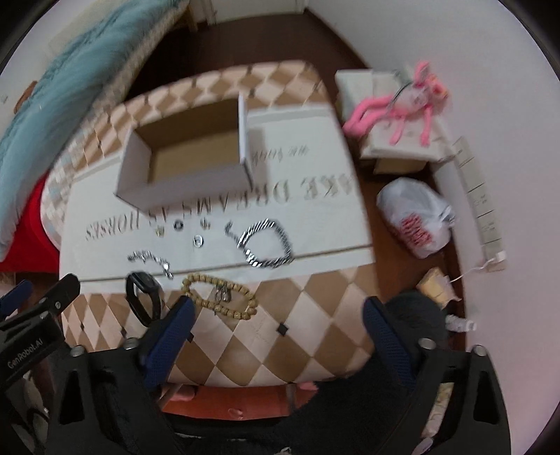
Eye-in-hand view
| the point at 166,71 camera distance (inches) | 40 |
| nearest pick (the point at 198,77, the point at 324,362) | point at 324,362 |
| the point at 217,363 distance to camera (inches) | 9 |
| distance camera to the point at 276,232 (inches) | 11 |
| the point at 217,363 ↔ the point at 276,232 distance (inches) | 7 |
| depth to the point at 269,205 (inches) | 11 |
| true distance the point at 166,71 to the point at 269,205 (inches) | 60 |
